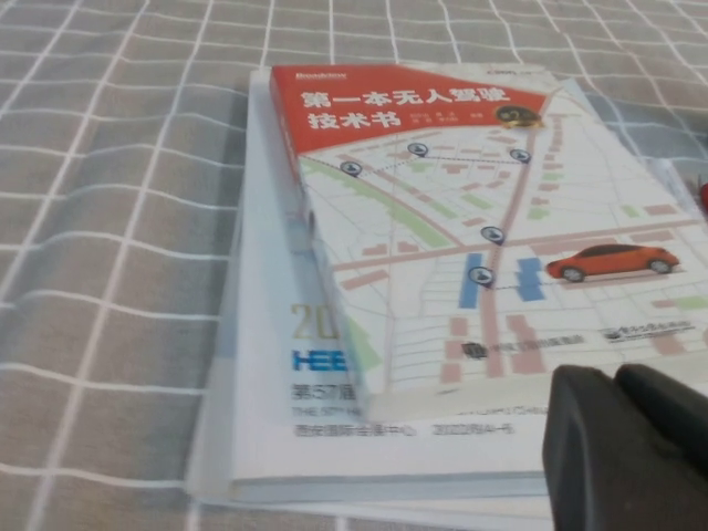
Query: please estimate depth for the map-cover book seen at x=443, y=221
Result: The camera is 31.0 centimetres from the map-cover book seen at x=443, y=221.
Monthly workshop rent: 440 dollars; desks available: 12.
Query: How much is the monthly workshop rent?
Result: The monthly workshop rent is 440 dollars.
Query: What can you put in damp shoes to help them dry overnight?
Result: Crumpled newspaper
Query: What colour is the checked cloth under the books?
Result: The cloth is grey with white lines.
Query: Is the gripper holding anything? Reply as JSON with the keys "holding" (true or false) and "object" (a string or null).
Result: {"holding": false, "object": null}
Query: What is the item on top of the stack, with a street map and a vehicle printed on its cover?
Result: It is a book with Chinese writing on its cover.
